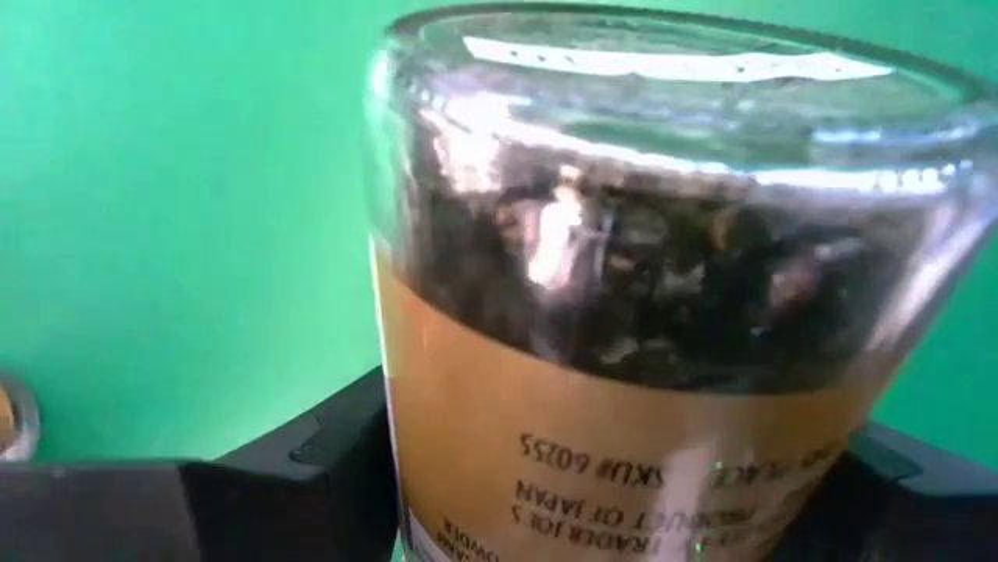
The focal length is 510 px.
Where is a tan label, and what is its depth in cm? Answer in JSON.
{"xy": [566, 465], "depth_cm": 5.2}
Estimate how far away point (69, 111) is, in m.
0.187
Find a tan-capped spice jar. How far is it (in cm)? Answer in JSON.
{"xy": [683, 192], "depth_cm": 4.3}
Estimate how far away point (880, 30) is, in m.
0.171
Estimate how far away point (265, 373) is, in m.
0.189
